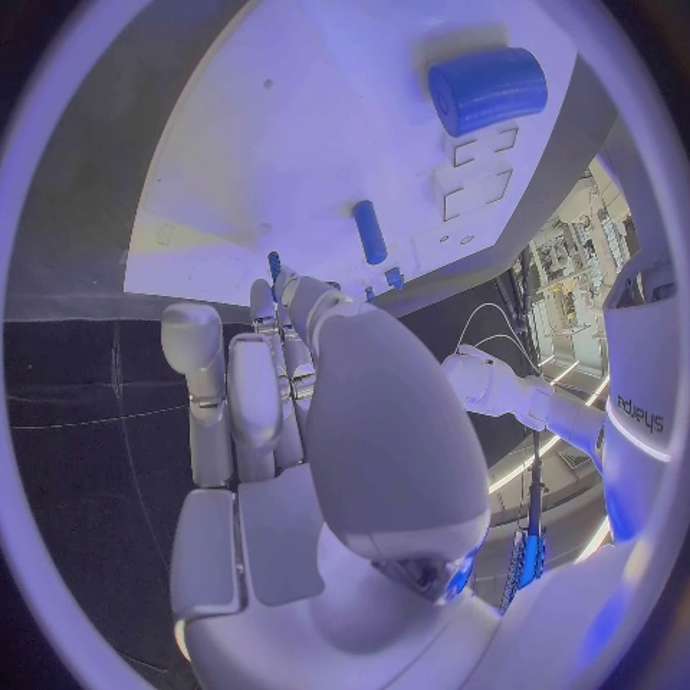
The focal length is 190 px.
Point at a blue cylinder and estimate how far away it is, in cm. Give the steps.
Position in the image: (365, 216)
Opposite edges: (360, 201), (379, 263)
Span in pixels = √((379 - 360)² + (263 - 201)²) = 65 px
Actual span ≈ 4.4 cm
Depth = focal length · actual span / span in pixels = 190 · 4.4 / 65 = 12.9 cm
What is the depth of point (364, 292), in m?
0.369
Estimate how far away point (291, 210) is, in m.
0.134
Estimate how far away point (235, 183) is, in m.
0.094
